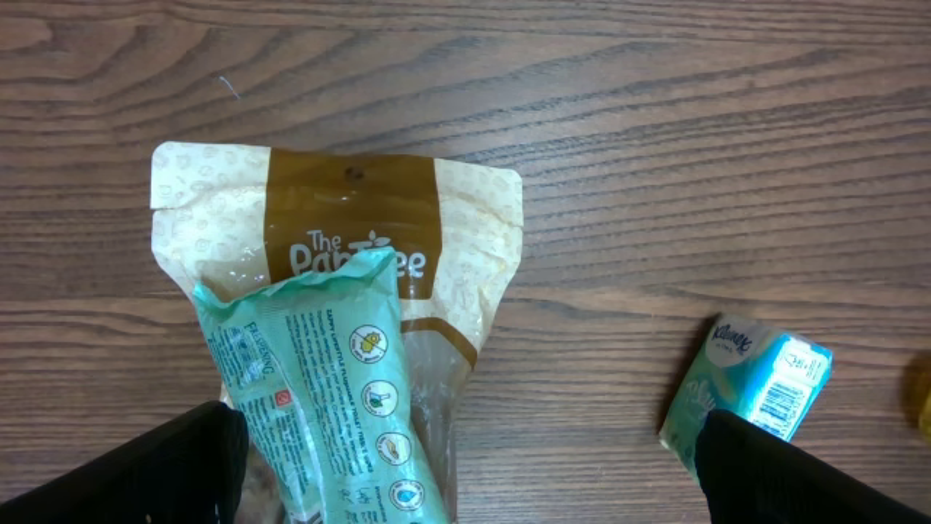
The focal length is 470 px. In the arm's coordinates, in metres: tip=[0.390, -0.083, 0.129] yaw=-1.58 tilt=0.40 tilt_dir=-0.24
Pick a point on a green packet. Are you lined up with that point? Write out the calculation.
Green packet: at (328, 393)
Where the gripper would land: (441, 327)
Offset right in the picture ~ -0.040 m
Offset up in the picture ~ -0.016 m
Picture right, in the arm's axes = (cos(yaw), sin(yaw)) = (cos(-1.58), sin(-1.58)) = (-0.009, -1.000)
Picture up, in the arm's axes = (-sin(yaw), cos(yaw)) = (1.000, -0.009)
Move = offset right * picture right + offset up * picture up = -0.040 * (-0.009, -1.000) + (-0.016) * (1.000, -0.009) = (-0.016, 0.040) m
Target = tip + move = (0.390, -0.083) + (-0.016, 0.040) = (0.374, -0.043) m
Length of the move = sqrt((-0.016)**2 + 0.040**2) = 0.043 m
Lined up (within 0.02 m)? 0.043 >= 0.02, so no
